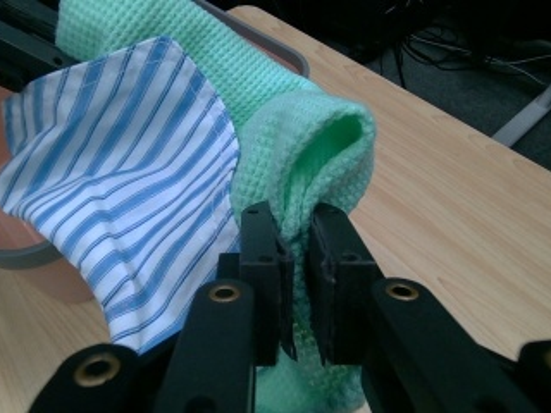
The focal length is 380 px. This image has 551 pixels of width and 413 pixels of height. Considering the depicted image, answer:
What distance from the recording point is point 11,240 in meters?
0.29

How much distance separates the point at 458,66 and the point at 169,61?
1839 millimetres

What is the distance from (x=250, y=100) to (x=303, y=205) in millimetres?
50

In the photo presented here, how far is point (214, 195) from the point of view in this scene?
119mm

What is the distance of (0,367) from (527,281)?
1.284ft

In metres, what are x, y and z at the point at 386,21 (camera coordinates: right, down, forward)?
(0.436, -0.730, 1.489)

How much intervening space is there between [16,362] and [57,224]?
0.19 m

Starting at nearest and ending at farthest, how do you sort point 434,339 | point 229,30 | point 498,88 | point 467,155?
point 434,339 → point 229,30 → point 467,155 → point 498,88

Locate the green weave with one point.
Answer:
[297, 250]

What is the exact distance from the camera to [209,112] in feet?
0.41

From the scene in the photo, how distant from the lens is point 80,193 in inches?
4.47

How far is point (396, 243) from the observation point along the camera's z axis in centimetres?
31.7

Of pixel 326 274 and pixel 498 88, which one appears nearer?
pixel 326 274

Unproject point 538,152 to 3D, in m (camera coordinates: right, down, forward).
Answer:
(0.933, -0.193, 1.370)

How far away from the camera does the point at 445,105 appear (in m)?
1.50

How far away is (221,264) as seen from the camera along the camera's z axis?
83 mm

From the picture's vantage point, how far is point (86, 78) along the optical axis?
10.9 centimetres

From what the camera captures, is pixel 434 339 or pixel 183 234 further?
pixel 183 234
